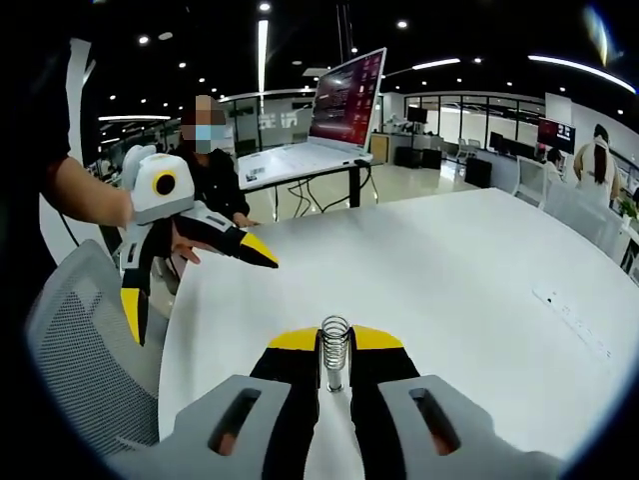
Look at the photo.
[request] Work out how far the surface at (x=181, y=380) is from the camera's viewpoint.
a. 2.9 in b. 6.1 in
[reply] b. 6.1 in
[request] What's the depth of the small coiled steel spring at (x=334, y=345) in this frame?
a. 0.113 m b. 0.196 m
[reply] a. 0.113 m
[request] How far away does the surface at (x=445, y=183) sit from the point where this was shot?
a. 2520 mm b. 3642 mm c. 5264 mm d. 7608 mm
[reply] b. 3642 mm
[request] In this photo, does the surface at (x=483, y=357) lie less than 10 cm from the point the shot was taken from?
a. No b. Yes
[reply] a. No
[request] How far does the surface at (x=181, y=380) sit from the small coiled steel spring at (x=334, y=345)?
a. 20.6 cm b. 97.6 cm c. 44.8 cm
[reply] a. 20.6 cm
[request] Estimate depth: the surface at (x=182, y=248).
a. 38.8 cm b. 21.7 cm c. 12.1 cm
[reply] b. 21.7 cm
